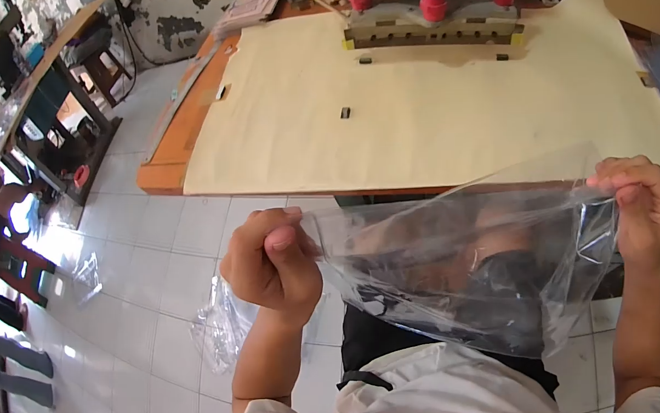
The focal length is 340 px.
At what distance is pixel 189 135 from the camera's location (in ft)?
2.161

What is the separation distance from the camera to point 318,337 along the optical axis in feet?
4.297

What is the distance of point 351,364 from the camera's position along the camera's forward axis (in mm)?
637

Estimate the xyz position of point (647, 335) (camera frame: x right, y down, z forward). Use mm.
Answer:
(349, 171, 244)

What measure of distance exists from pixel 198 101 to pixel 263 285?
61.1 centimetres

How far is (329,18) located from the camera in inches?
28.50

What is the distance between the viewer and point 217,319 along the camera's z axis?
54.00 inches

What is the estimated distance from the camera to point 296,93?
2.017ft

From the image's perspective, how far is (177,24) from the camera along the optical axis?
2544mm

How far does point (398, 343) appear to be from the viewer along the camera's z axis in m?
0.550

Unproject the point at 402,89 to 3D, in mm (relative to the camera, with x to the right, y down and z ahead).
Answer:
(120, -200, 552)

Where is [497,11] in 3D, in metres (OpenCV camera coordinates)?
(0.244, -0.302, 0.415)

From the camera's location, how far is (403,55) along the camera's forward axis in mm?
601
